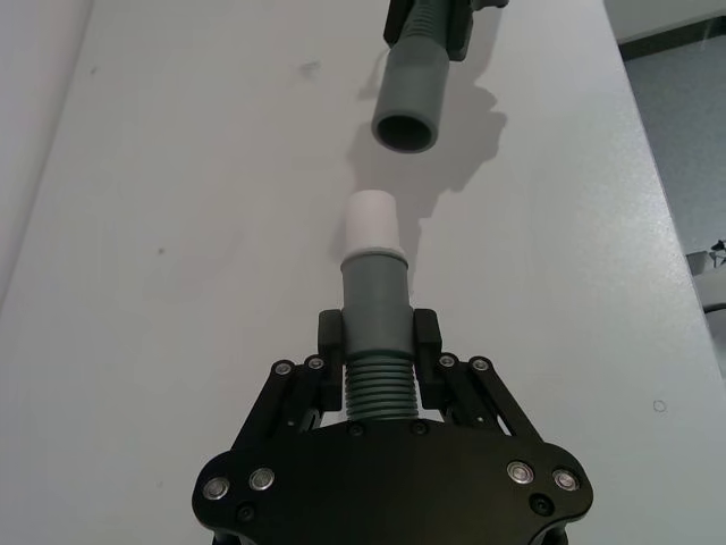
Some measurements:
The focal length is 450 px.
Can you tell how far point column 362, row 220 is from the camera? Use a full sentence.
Point column 362, row 220 appears at a camera distance of 166mm.
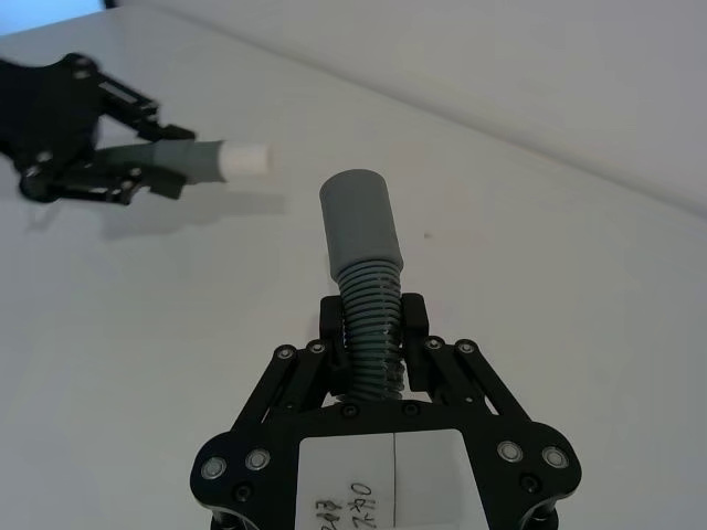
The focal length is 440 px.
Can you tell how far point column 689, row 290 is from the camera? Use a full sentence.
Point column 689, row 290 appears at a camera distance of 264mm.
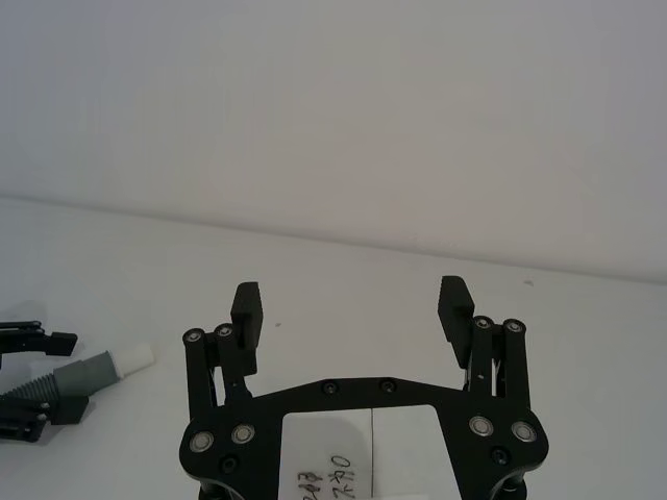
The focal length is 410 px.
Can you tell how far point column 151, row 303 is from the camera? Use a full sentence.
Point column 151, row 303 appears at a camera distance of 380mm.
